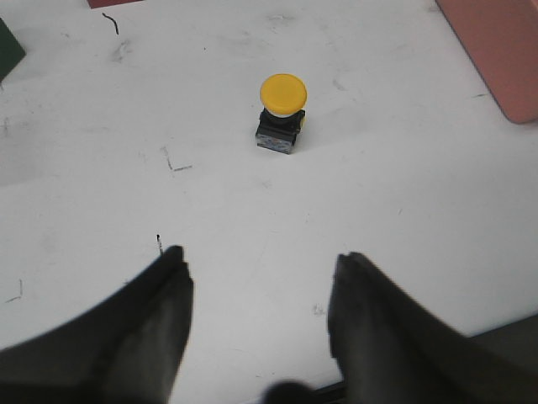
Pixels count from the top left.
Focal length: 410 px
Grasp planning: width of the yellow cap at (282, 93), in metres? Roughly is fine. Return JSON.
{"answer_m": 0.04}

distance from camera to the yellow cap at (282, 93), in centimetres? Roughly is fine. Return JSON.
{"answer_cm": 33}

